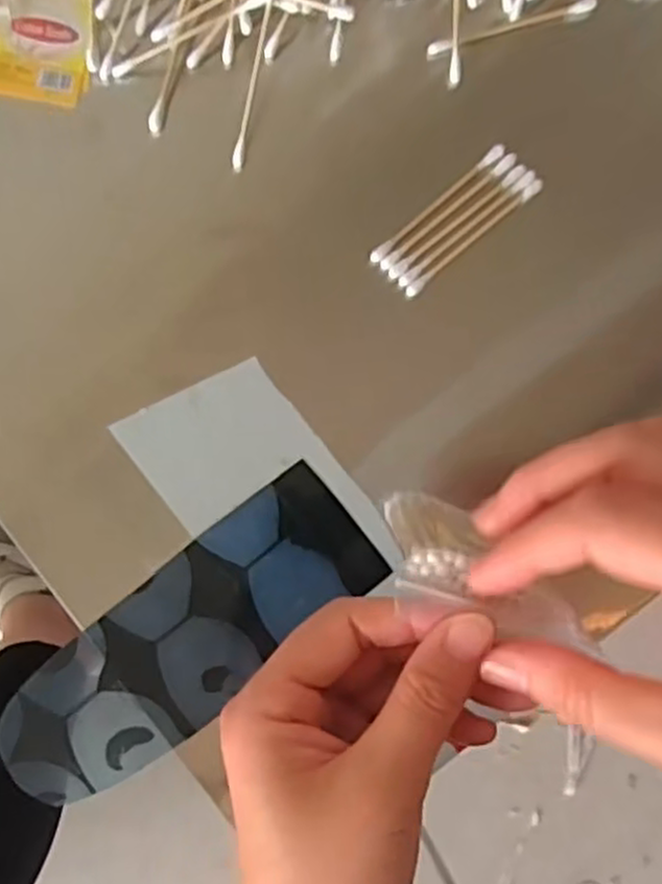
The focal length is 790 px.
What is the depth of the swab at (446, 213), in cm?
32.9
